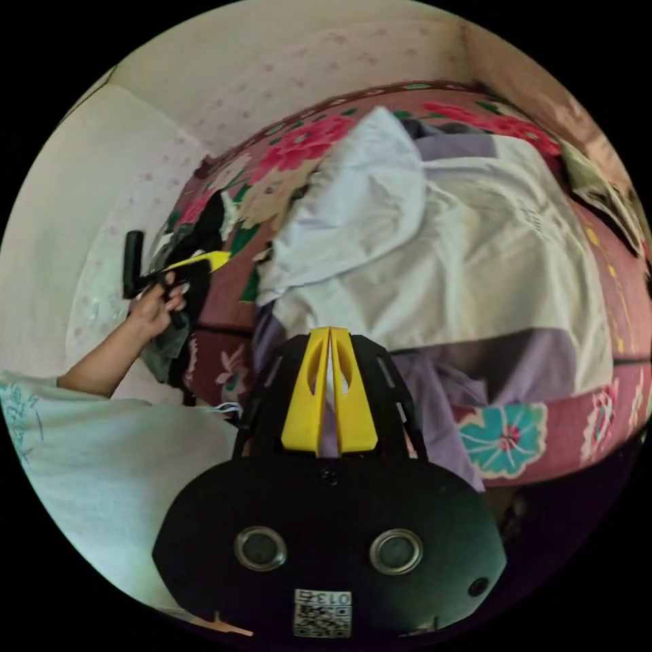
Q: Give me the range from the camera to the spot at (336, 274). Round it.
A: Approximately 39 cm
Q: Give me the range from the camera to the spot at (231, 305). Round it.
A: Approximately 55 cm
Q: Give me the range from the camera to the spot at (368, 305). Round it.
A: Approximately 35 cm
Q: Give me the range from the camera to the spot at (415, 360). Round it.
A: Approximately 29 cm
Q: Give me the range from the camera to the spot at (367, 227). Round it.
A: Approximately 38 cm
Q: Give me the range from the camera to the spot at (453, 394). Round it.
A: Approximately 26 cm
